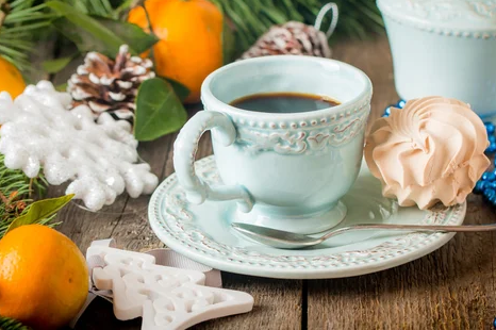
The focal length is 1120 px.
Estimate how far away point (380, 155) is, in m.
0.55
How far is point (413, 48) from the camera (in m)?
0.66
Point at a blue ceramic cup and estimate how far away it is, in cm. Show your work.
Location: (279, 143)
Edges: (183, 185), (370, 98)
Size in pixels = √((370 − 183)² + (185 − 98)²) = 206 px
Actual size ≈ 9.8 cm
Depth = focal length × actual size / size in pixels = 1120 × 9.8 / 206 = 53.3 cm
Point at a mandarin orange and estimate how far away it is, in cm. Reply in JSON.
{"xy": [183, 37], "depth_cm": 69.1}
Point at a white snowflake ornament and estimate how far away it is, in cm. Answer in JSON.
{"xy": [67, 145], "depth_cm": 60.5}
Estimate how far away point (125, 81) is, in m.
0.67
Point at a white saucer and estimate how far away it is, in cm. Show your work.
Location: (297, 264)
Edges: (152, 228), (450, 238)
Size in pixels = √((450 − 152)² + (238 − 228)²) = 298 px
Actual size ≈ 14.0 cm
Depth = focal length × actual size / size in pixels = 1120 × 14.0 / 298 = 52.6 cm
